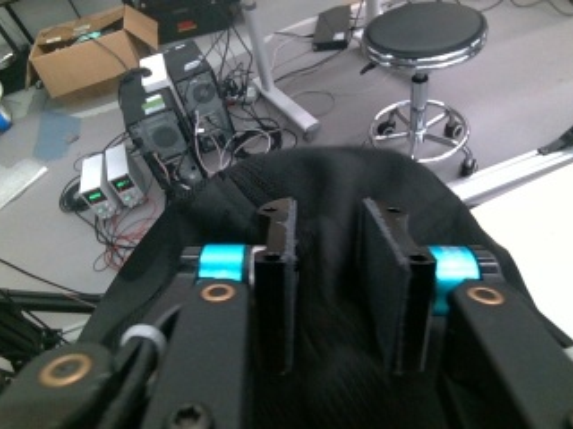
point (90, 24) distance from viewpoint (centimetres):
214
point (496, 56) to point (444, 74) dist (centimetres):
26
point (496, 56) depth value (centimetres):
171
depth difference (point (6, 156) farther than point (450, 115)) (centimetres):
55
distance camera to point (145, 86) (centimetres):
132
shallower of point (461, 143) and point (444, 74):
point (461, 143)
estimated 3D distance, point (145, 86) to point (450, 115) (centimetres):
104
